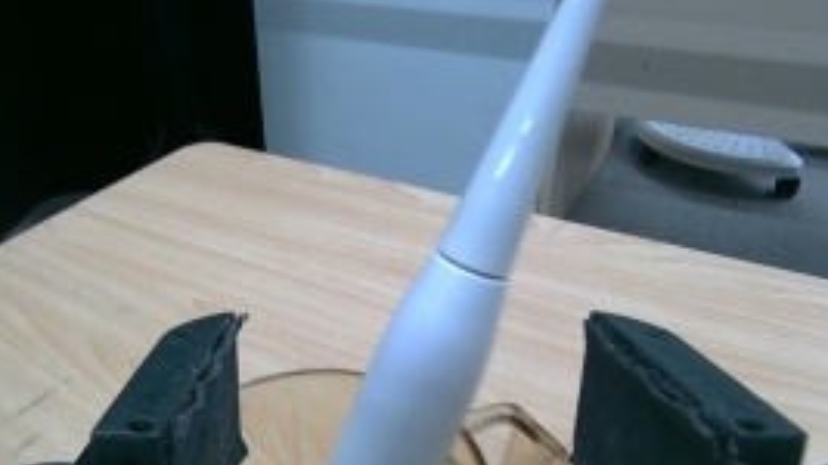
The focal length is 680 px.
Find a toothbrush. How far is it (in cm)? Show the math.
Position in the image: (432, 351)
Endpoints: (410, 289), (495, 327)
Size in the image = sqrt((495 - 410)**2 + (327 - 289)**2) = 93 px
Actual size ~ 1.8 cm
Distance = focal length * actual size / size in the image = 680 * 1.8 / 93 = 13.2 cm
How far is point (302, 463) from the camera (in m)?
0.186
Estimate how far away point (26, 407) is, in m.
0.310
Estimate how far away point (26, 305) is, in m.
0.374
